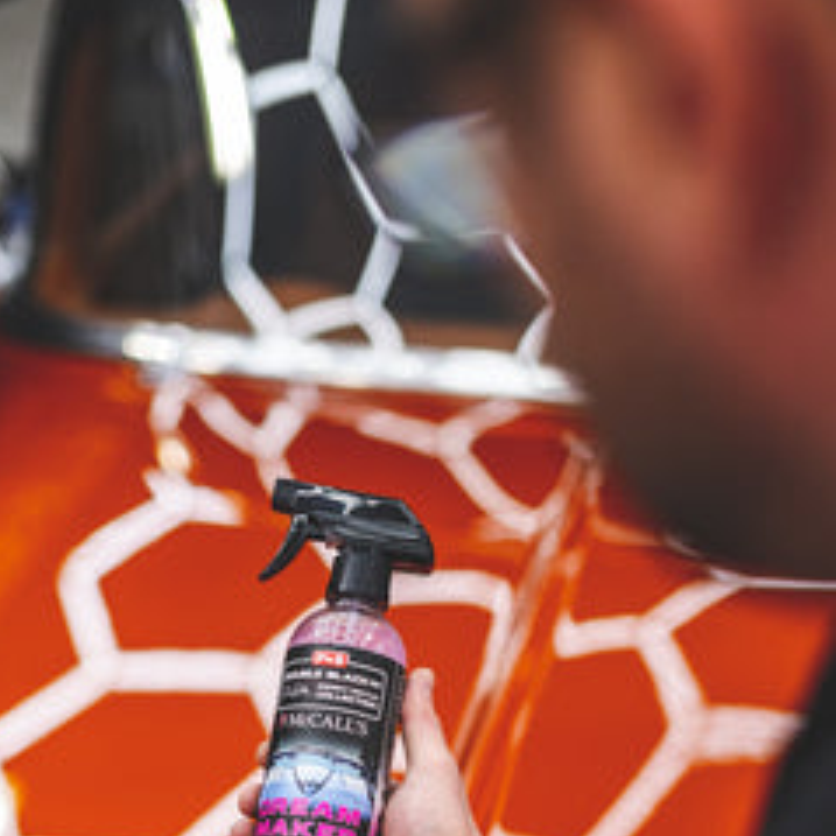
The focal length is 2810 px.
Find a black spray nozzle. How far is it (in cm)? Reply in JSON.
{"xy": [355, 536], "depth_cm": 148.1}
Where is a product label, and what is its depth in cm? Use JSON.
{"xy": [323, 792], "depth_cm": 140.2}
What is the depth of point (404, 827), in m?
1.486
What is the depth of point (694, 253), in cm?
95.6
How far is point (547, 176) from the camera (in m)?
0.982
